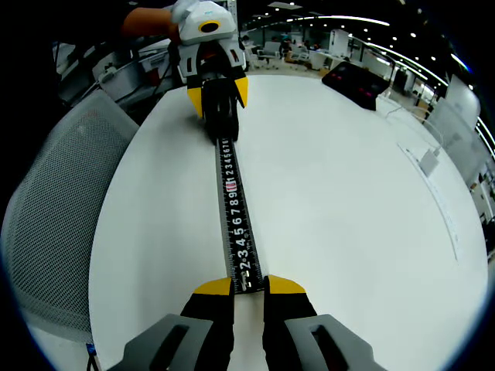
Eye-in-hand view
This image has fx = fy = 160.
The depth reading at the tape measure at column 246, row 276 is 116 mm.
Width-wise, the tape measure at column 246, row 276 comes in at 26 mm.
